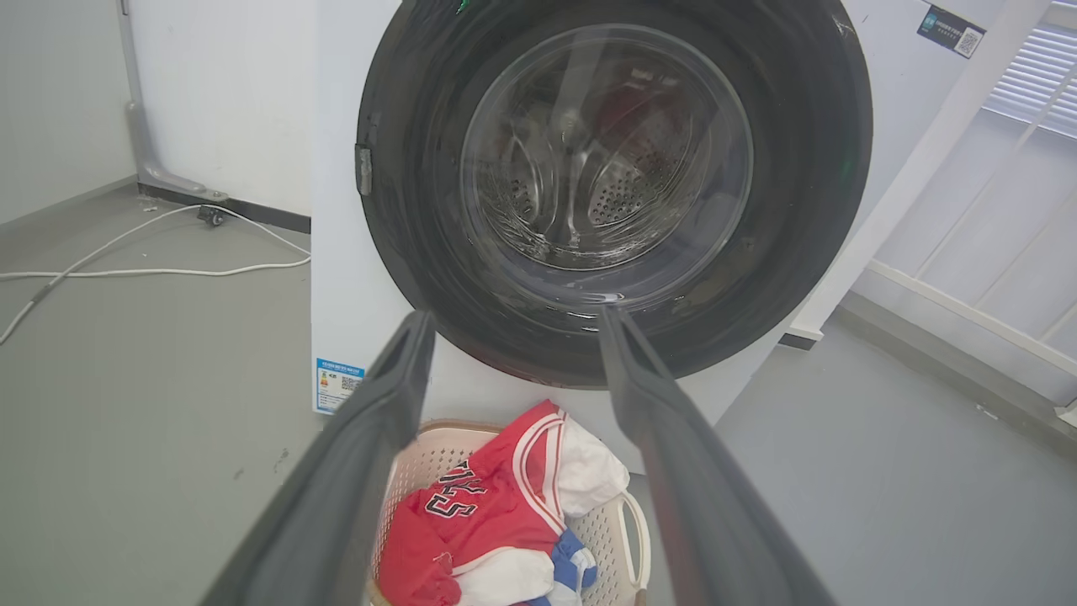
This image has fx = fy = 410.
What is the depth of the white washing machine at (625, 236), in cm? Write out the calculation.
True size ≈ 57.1 cm
Opposite edges: (312, 236), (845, 236)
Size in pixels = 845 - 312 = 533 px
Depth = focal length × true size / size in pixels = 410 × 57.1 / 533 = 43.9 cm
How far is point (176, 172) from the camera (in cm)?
102.7
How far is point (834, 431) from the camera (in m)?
0.986
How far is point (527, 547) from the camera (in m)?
0.498
